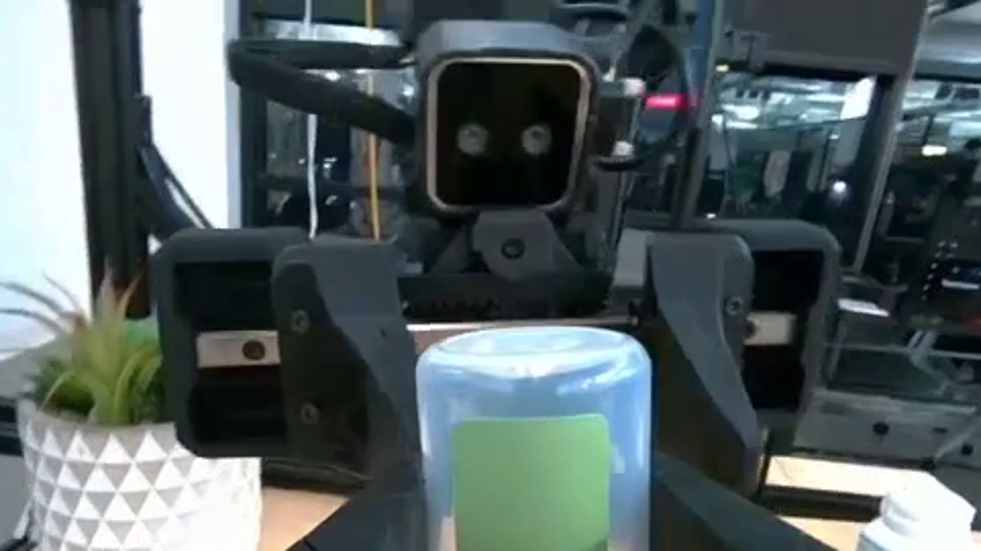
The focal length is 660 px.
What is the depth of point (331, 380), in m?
0.152
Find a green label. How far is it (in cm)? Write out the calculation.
Position in the image: (533, 462)
Edges: (455, 527), (608, 527)
Apparent size = 608 − 455 = 153 px
Physical size ≈ 2.1 cm
Distance = focal length × physical size / apparent size = 660 × 2.1 / 153 = 9.1 cm
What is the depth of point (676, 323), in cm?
15.7
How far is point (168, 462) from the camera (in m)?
0.356
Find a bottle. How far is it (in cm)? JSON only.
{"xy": [533, 390], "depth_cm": 8.9}
